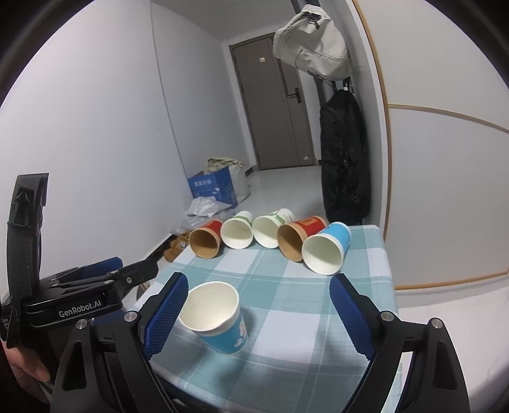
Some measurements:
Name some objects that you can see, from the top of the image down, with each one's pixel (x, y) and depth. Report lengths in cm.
- brown door: [274, 104]; 233.6 cm
- black backpack: [346, 182]; 55.4 cm
- white plastic bag: [240, 184]; 182.2 cm
- blue cardboard box: [218, 185]; 153.5 cm
- white plastic bag: [208, 207]; 145.9 cm
- white green paper cup: [265, 228]; 40.8 cm
- white green paper cup: [236, 232]; 43.0 cm
- red paper cup: [291, 236]; 38.4 cm
- red paper cup: [205, 241]; 45.2 cm
- blue paper cup: [324, 252]; 31.0 cm
- blue paper cup: [211, 310]; 22.3 cm

